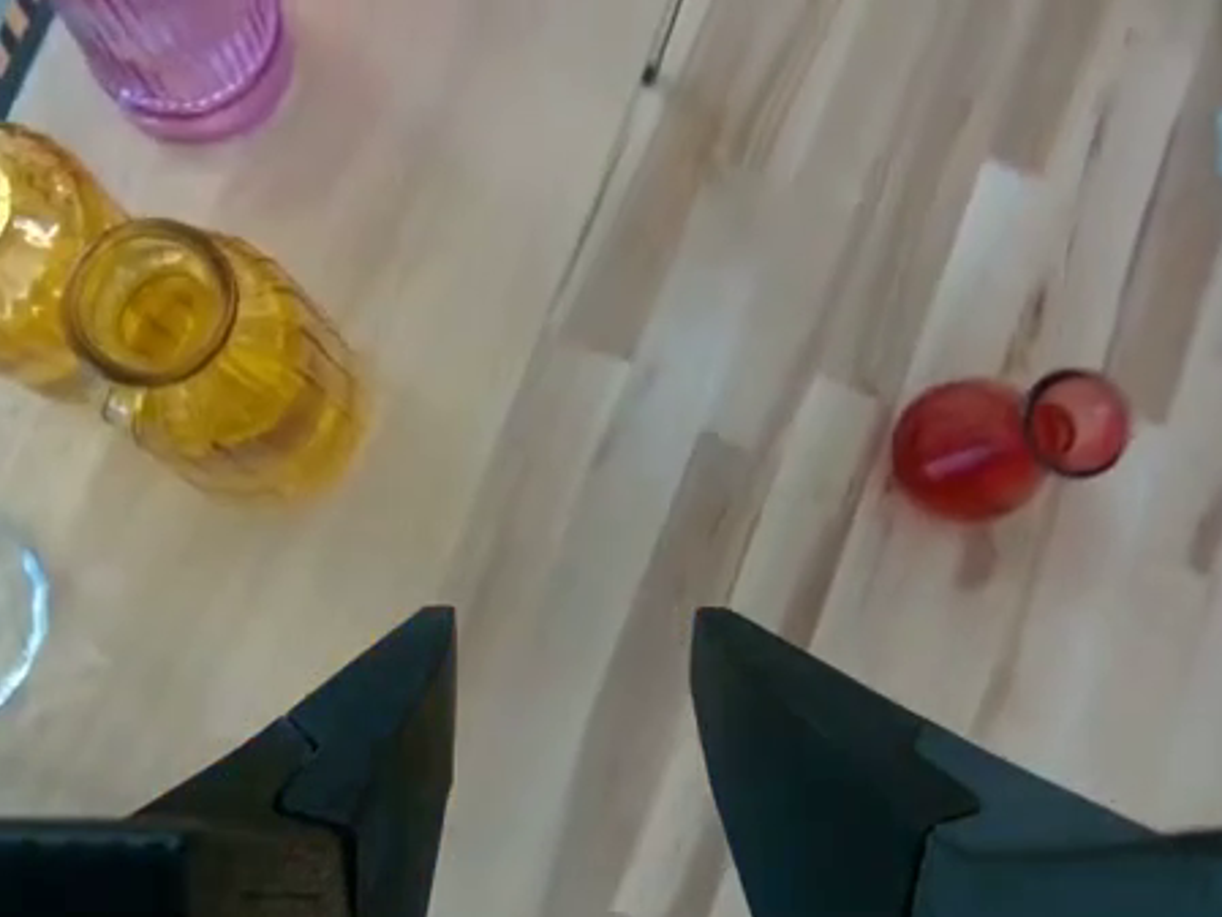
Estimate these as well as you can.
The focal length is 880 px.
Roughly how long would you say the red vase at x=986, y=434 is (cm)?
It comes to about 9.8 centimetres.
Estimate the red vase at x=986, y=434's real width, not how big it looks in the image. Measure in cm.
Just about 5.4 centimetres.
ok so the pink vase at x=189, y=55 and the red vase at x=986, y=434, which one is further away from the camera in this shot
That would be the red vase.
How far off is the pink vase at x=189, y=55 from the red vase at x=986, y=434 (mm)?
340 millimetres or so.
